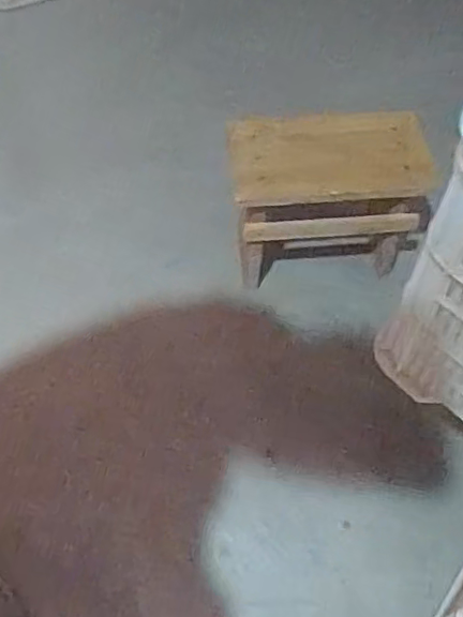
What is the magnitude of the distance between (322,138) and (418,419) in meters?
0.487

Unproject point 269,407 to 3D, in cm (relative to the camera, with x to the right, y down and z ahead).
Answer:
(6.5, 16.8, 103.9)

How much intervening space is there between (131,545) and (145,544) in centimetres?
2.0

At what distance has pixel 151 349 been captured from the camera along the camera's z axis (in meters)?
1.077

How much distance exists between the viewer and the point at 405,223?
1.072m

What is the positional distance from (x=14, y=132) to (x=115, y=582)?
1.193 m

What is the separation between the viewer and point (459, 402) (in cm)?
63.9

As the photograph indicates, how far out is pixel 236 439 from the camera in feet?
3.300

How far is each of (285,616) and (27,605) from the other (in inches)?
14.11

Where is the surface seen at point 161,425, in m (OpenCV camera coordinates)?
(-0.115, 0.193, 1.012)

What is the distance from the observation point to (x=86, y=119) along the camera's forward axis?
5.371 feet

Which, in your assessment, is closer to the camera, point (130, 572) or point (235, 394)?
point (130, 572)

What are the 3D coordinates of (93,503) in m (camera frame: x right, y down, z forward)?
(-0.209, 0.299, 0.938)

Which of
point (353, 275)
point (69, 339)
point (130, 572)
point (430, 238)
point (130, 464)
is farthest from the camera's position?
point (353, 275)

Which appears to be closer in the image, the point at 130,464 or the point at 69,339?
the point at 130,464

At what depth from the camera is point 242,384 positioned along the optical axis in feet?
3.488

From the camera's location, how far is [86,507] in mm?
935

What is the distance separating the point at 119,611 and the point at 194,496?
19.0cm

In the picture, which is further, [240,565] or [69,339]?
[69,339]

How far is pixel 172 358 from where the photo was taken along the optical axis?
107.4cm

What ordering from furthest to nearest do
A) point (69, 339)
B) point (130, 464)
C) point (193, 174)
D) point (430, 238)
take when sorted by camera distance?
point (193, 174) → point (69, 339) → point (130, 464) → point (430, 238)

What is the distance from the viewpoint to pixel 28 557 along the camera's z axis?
0.887 meters

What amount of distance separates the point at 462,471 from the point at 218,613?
0.428 m
